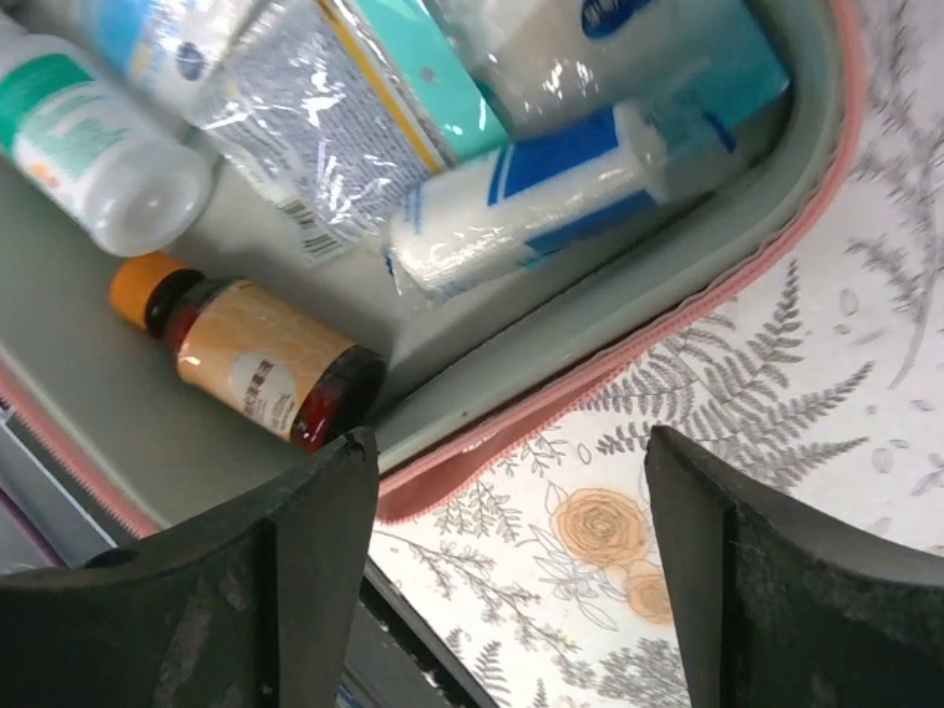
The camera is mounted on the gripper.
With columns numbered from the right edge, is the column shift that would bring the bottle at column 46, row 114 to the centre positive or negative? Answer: Negative
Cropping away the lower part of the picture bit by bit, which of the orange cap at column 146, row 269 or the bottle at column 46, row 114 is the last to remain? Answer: The bottle
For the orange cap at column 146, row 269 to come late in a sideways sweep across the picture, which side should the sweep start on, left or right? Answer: Right
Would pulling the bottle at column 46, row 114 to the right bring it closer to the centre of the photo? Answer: Yes
